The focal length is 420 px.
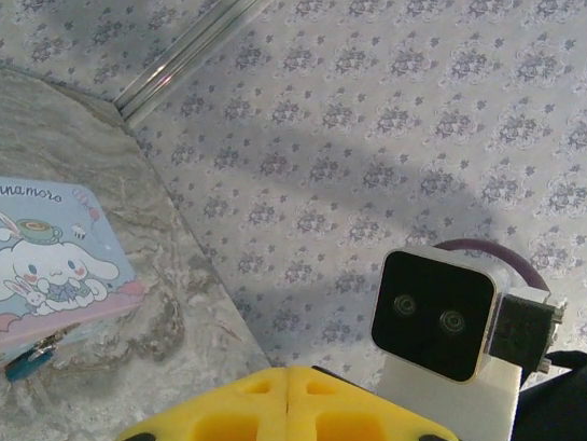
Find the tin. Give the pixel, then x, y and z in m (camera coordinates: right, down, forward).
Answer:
(16, 264), at (-0.193, 0.031, 0.286)

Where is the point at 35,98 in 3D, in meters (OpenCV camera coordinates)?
(-0.337, -0.159, 0.540)

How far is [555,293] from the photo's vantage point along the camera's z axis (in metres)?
0.602

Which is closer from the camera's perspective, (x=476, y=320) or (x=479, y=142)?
(x=476, y=320)

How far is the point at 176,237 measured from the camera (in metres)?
0.634

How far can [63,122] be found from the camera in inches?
22.09

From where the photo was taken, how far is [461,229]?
63.4cm

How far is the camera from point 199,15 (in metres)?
0.701

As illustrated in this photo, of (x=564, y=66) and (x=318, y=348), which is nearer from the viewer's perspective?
(x=564, y=66)

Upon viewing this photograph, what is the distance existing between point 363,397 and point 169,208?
63.3cm

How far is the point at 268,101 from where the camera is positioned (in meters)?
0.711

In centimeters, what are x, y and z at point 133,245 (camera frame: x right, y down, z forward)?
(-20.6, 3.2, 53.5)

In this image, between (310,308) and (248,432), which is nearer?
(248,432)

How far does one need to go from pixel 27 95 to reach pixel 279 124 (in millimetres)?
364

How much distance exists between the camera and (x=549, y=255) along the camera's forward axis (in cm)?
60.2

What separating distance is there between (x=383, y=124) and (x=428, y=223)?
0.546 ft

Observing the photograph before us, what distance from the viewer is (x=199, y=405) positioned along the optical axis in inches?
2.78

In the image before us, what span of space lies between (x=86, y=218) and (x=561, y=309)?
0.362 metres
